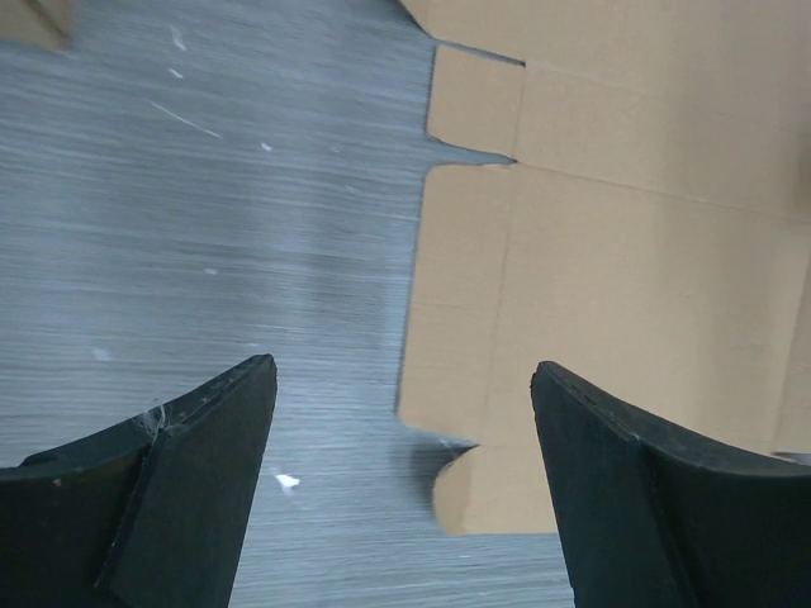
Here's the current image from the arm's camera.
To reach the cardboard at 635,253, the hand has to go right.
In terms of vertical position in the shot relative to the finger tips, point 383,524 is further down.
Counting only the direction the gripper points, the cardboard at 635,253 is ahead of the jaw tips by 160 millimeters.
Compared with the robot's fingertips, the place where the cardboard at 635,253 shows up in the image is higher.
